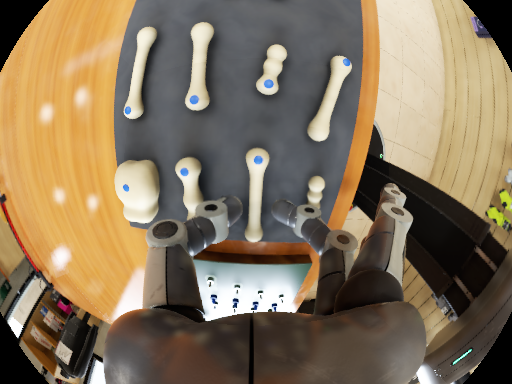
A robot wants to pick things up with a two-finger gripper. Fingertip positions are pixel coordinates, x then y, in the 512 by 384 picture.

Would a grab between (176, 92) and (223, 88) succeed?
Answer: Yes

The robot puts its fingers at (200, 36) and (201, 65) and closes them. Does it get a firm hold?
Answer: No

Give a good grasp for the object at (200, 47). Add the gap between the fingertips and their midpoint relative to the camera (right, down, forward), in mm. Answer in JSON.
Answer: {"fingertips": [[183, 68], [219, 64]], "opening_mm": 34, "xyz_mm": [-50, -114, 119]}

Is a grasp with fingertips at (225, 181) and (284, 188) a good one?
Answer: Yes

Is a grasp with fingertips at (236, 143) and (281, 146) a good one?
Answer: No

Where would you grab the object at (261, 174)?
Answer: [[239, 195], [271, 195]]

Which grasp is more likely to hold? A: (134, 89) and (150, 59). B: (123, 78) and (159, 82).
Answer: B

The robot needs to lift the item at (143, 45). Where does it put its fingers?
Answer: [[129, 74], [155, 70]]

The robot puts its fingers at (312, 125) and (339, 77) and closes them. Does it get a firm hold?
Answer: No

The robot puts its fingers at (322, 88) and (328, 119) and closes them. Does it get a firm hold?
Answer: No

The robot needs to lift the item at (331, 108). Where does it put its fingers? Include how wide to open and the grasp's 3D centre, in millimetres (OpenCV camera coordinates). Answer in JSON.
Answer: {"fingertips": [[312, 90], [341, 106]], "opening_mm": 35, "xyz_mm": [69, -91, 138]}

